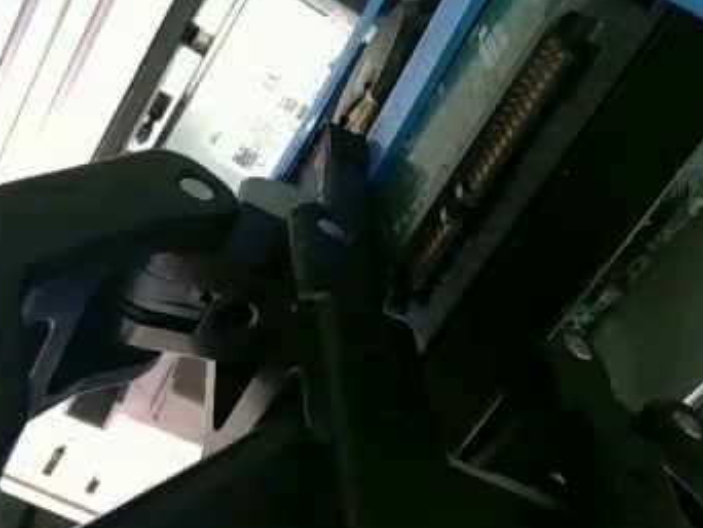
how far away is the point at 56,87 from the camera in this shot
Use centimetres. ~53.7 cm.
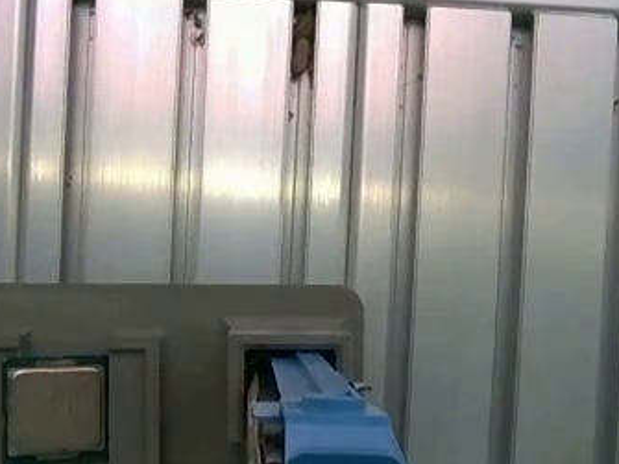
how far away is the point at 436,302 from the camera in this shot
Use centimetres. ~27.1 cm.
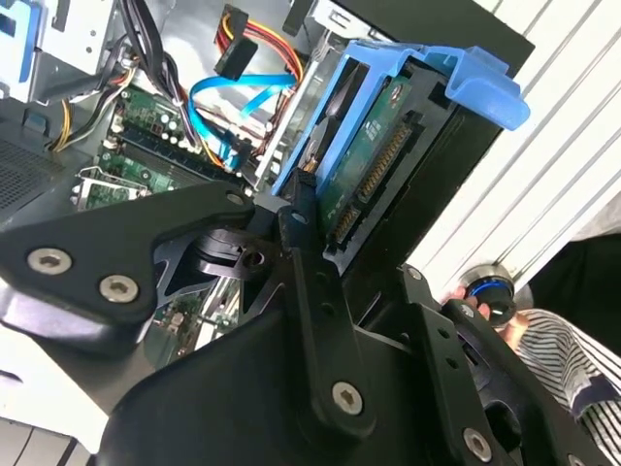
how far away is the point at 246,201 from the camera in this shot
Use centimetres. ~11.0 cm.
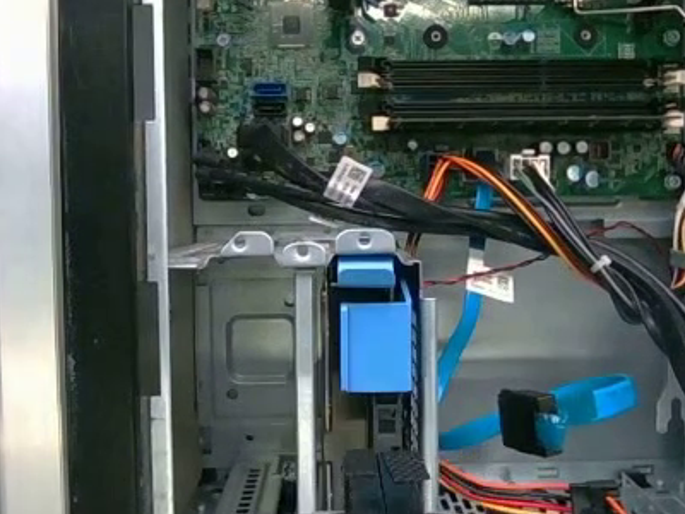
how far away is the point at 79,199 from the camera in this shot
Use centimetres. ~17.9 cm.
